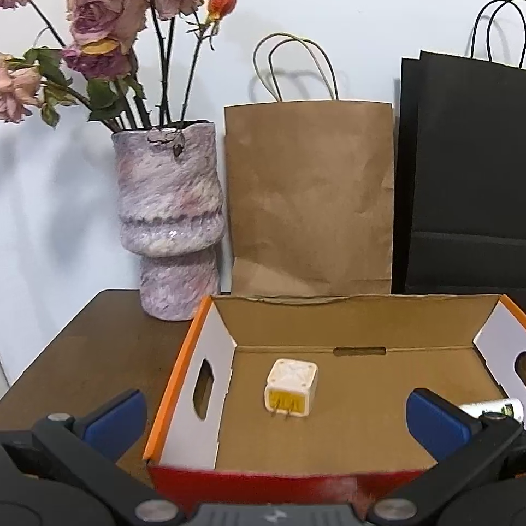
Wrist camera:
- How wide is the white plug adapter seen at (291, 387), for grasping purposes? (in centimeters)
- around 4.5 cm
- Is it the white plug adapter seen at (291, 387) or the worktop seen at (83, 348) that's closer to the camera?
- the white plug adapter
- How far from the white plug adapter seen at (291, 387) is the cardboard box seen at (193, 364)? (in centimeters)
- around 8.8 cm
- What's the camera depth reading for the cardboard box seen at (193, 364)? (in centimeters)
- around 33.6 cm
